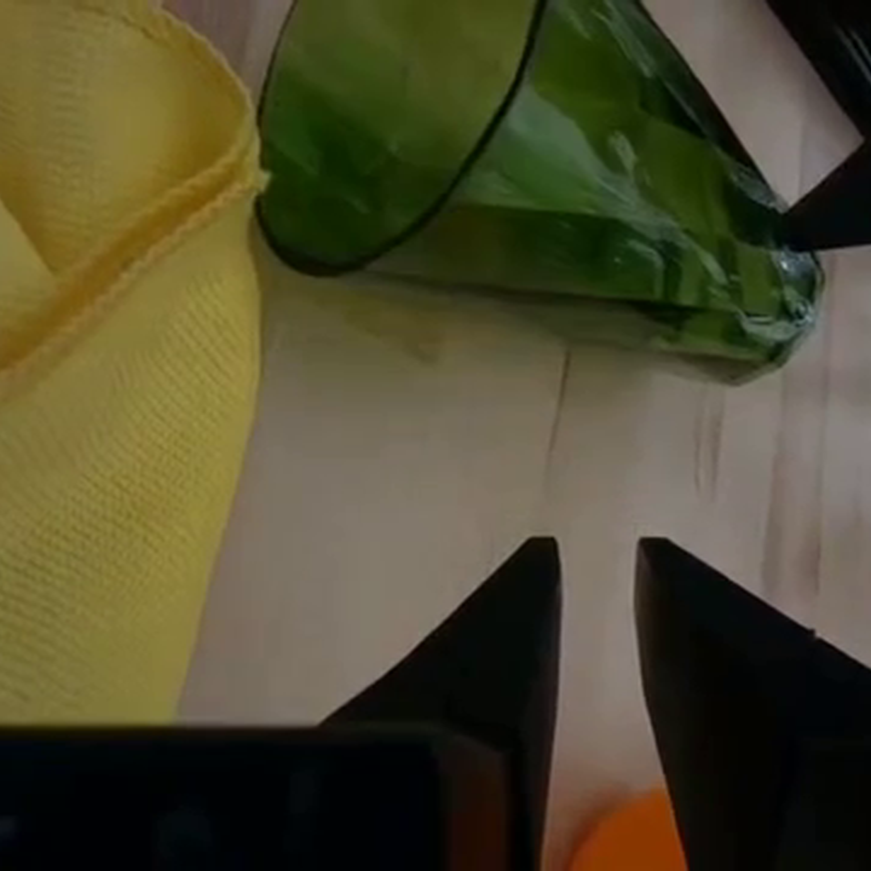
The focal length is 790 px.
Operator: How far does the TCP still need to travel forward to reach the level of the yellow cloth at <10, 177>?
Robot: 1.8cm.
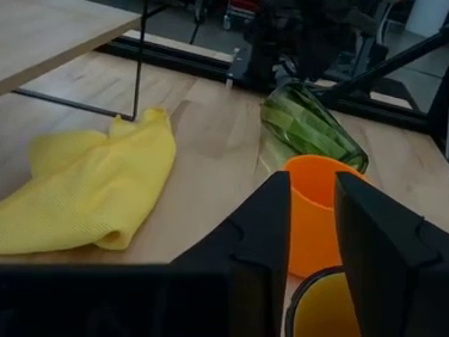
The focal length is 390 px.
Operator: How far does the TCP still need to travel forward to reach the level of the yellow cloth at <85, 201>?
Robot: 20.1cm.
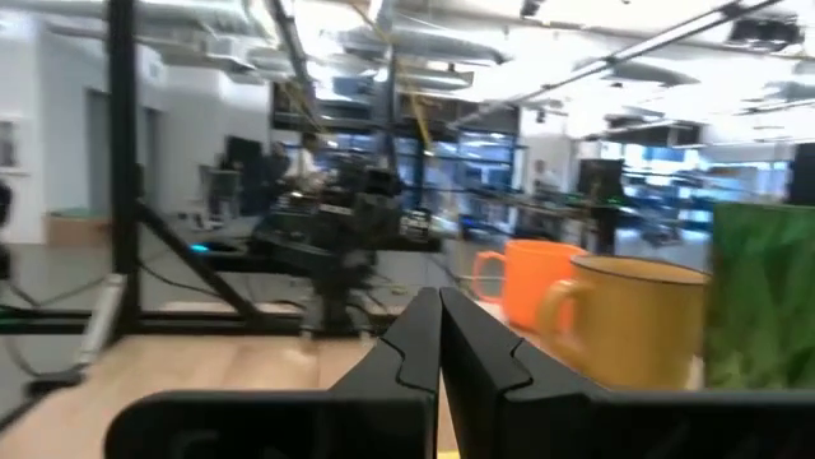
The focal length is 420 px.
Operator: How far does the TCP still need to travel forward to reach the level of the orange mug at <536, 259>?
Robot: 30.3cm.
